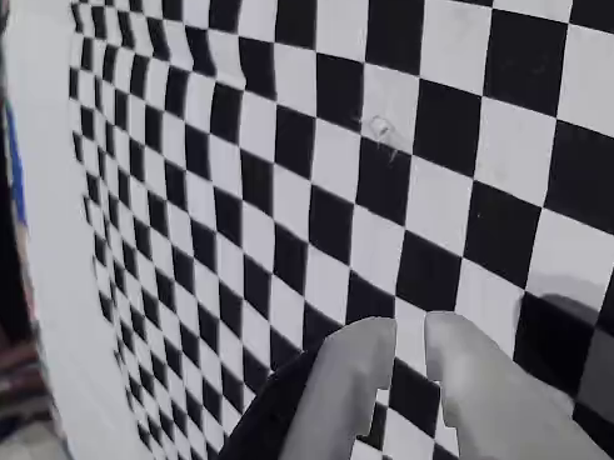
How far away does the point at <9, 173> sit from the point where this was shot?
approx. 62.3 centimetres
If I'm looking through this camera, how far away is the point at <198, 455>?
approx. 35.9 centimetres
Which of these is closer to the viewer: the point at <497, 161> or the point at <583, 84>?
the point at <583, 84>
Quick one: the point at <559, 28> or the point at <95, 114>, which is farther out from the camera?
the point at <95, 114>
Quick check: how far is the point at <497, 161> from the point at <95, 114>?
approx. 27.2 centimetres
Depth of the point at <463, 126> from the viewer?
approx. 15.6 centimetres
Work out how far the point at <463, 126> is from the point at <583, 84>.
approx. 3.5 centimetres
